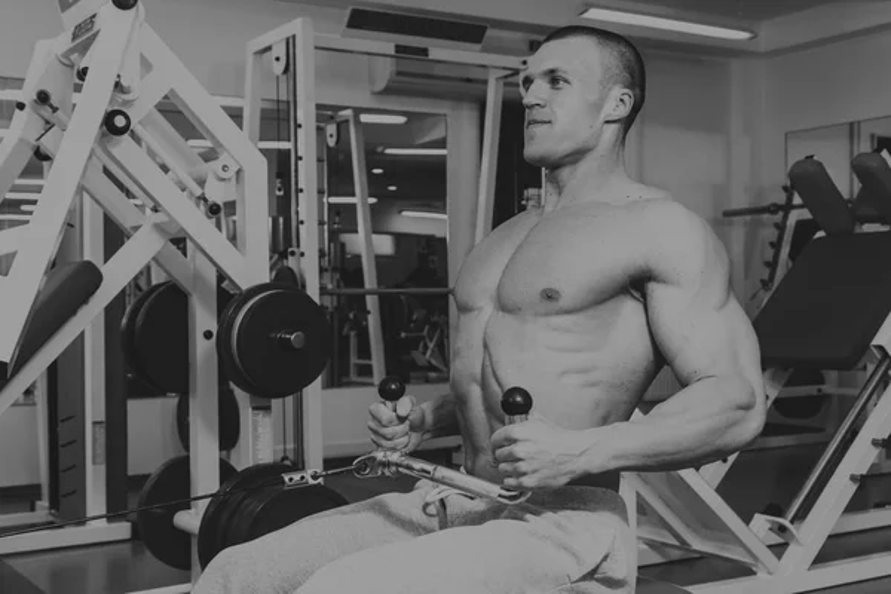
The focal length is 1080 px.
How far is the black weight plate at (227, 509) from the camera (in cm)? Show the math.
Edges: (290, 465), (198, 561)
Physical size ≈ 33.2 cm
Size in the image = √((290 − 198)² + (561 − 465)²) = 133 px
Distance = focal length × physical size / size in the image = 1080 × 33.2 / 133 = 269.6 cm
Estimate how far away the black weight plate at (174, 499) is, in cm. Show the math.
Edges: (223, 459), (171, 567)
Physical size ≈ 34.9 cm
Size in the image = √((223 − 171)² + (567 − 459)²) = 120 px
Distance = focal length × physical size / size in the image = 1080 × 34.9 / 120 = 314.1 cm
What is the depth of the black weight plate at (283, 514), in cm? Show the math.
Edges: (226, 541), (343, 496)
Physical size ≈ 30.0 cm
Size in the image = √((343 − 226)² + (541 − 496)²) = 125 px
Distance = focal length × physical size / size in the image = 1080 × 30.0 / 125 = 259.2 cm
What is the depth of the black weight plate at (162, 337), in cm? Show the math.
Edges: (163, 282), (163, 393)
Physical size ≈ 32.2 cm
Size in the image = 393 − 282 = 111 px
Distance = focal length × physical size / size in the image = 1080 × 32.2 / 111 = 313.3 cm
